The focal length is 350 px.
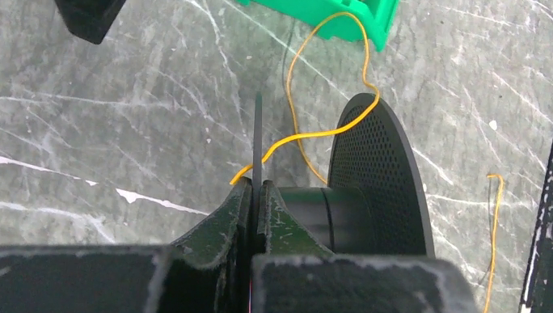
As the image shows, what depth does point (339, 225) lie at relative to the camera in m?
0.209

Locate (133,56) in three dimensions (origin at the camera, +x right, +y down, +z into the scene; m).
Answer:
(-0.141, -0.099, 0.339)

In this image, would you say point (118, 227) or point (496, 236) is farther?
point (496, 236)

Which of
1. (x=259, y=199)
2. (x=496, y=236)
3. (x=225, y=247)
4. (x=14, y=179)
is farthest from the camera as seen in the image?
(x=496, y=236)

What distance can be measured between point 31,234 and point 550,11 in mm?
597

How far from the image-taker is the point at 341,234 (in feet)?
0.680

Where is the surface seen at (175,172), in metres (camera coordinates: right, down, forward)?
(-0.099, 0.016, 0.339)

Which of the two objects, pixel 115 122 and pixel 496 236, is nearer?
pixel 115 122

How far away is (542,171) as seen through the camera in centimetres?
38.4

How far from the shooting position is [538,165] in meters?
0.384

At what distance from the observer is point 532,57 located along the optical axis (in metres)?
0.389

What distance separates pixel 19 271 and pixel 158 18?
0.357 meters

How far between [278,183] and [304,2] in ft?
0.572

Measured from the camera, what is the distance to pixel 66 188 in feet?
1.072

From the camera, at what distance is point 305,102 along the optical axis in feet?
1.171

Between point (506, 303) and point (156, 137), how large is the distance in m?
0.402

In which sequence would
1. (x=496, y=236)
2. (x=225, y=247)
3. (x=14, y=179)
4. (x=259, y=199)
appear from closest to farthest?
(x=225, y=247) < (x=259, y=199) < (x=14, y=179) < (x=496, y=236)

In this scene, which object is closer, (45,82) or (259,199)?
(259,199)

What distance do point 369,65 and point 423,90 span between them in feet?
0.210

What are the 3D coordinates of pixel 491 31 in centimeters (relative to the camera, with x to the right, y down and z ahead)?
(24.0, -14.0, 38.4)

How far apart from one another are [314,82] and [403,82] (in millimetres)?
98

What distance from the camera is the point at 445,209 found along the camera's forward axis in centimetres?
37.0

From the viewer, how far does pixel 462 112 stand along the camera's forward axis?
1.235ft
